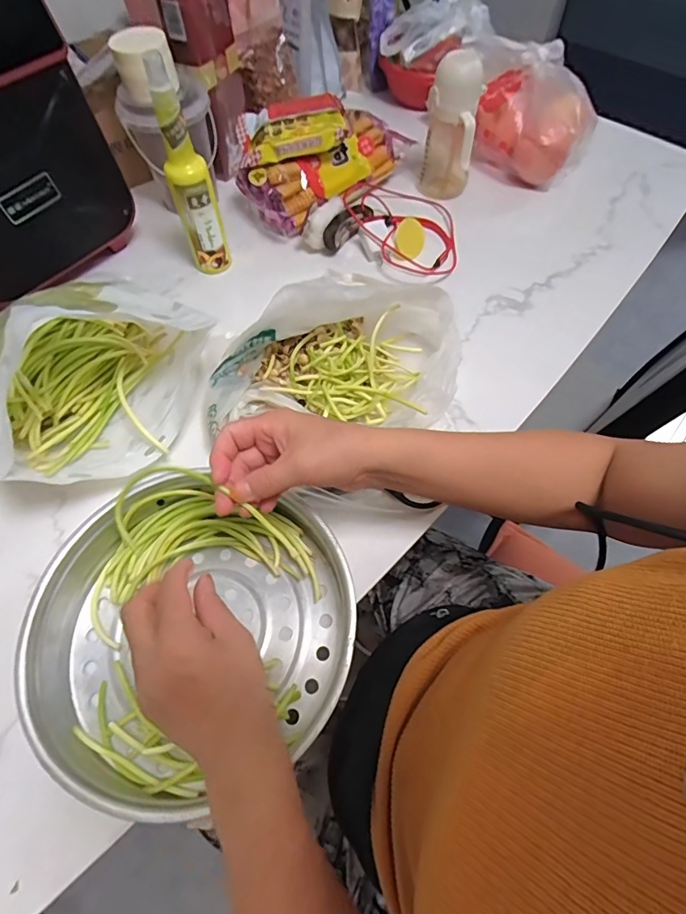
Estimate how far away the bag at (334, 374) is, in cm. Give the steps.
Opposite edges: (206, 392), (453, 392)
True size ≈ 26.9 cm
Size in the image = 453 - 206 = 247 px
Focal length ≈ 460 px
Distance = focal length × true size / size in the image = 460 × 26.9 / 247 = 50.1 cm
